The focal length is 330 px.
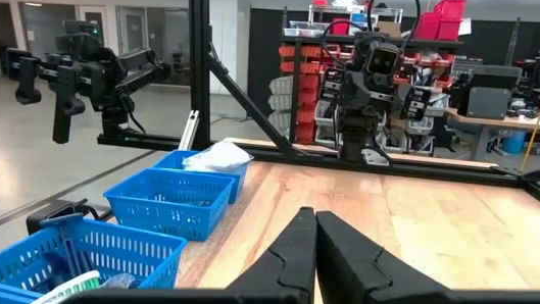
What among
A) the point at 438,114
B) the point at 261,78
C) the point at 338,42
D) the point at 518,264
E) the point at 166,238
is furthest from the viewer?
the point at 261,78

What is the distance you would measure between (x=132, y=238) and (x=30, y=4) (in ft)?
18.930

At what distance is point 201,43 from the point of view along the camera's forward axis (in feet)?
2.415

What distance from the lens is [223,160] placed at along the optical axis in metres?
0.576

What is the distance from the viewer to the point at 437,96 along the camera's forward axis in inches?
78.42

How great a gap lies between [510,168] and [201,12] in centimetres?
77.1

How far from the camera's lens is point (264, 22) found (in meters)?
4.164

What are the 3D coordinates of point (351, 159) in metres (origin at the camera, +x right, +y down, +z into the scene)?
(0.186, 0.018, 0.746)

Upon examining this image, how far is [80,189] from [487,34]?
4.141 m

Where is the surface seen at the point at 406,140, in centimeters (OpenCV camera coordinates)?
(88.2, -7.5, 210.4)

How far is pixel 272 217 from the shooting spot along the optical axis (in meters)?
0.517

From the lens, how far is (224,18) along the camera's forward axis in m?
4.508

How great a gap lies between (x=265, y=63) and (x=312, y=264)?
4.328 meters

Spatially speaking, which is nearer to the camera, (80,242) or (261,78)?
(80,242)

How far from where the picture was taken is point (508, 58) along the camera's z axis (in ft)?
11.045

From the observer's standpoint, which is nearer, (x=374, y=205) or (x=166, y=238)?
(x=166, y=238)

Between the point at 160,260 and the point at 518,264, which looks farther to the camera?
the point at 518,264

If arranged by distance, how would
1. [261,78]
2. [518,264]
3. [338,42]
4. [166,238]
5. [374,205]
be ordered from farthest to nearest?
[261,78]
[338,42]
[374,205]
[518,264]
[166,238]

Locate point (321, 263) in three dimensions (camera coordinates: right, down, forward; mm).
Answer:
(14, 30, 86)

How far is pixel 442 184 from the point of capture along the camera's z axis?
68.3 cm

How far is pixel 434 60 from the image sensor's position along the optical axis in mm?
1932

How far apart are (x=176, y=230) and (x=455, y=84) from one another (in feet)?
7.256

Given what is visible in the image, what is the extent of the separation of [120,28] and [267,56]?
2.173 meters
